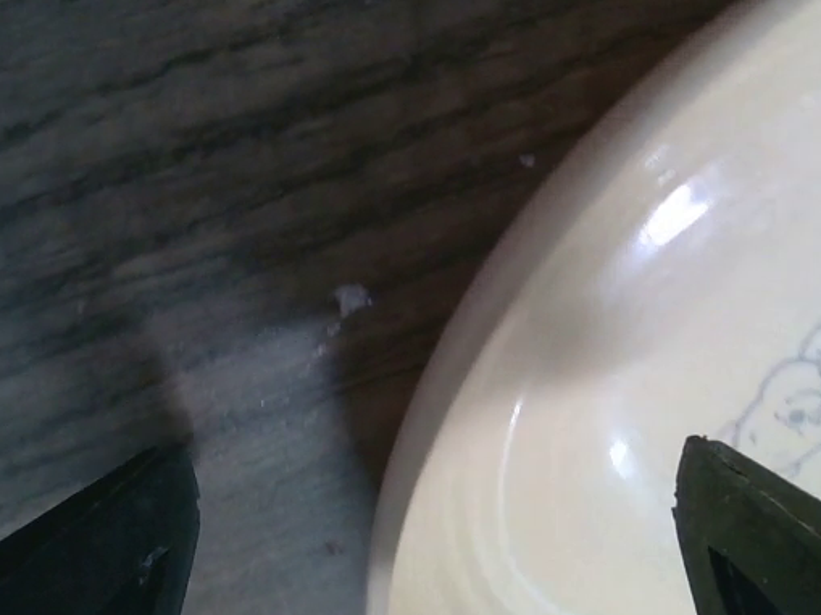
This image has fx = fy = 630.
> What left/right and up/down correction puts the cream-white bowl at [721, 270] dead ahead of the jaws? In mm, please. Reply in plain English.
I'd say 48mm to the right and 24mm up.
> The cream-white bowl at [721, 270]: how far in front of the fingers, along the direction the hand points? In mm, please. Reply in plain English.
Approximately 23mm.
